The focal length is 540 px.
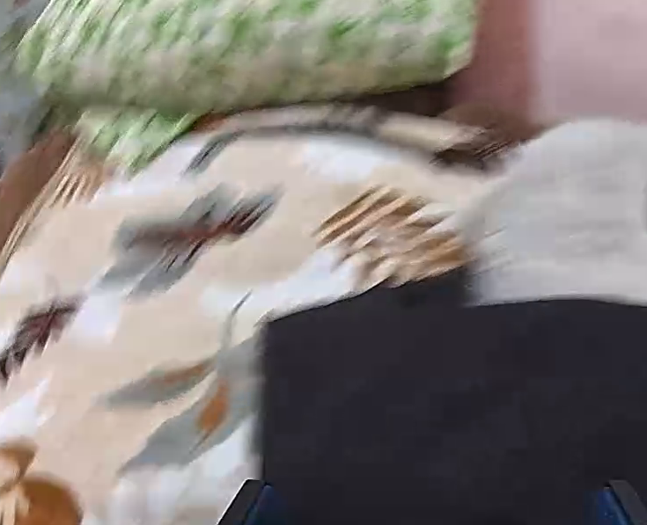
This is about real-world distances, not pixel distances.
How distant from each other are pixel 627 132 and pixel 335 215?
0.23 m

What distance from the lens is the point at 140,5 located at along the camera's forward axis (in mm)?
493

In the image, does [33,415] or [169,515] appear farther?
[33,415]

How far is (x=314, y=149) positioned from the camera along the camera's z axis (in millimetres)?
516

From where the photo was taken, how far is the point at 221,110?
0.56m

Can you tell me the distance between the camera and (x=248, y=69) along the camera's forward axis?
0.49m

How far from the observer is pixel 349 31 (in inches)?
17.25

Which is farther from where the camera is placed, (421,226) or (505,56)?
(505,56)

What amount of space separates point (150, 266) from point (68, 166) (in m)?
0.26

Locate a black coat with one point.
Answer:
(621, 426)

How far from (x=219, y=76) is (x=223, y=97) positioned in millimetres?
27

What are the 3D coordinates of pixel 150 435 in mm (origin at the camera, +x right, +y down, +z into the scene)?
(-98, 90, 276)

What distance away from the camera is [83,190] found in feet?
1.78

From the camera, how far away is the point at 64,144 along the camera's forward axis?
1.945 ft

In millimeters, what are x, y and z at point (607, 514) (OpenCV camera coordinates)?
(56, 50, 89)

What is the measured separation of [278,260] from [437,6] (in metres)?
0.24

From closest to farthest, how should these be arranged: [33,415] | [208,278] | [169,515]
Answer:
[169,515] < [33,415] < [208,278]

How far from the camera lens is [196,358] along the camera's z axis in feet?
1.07
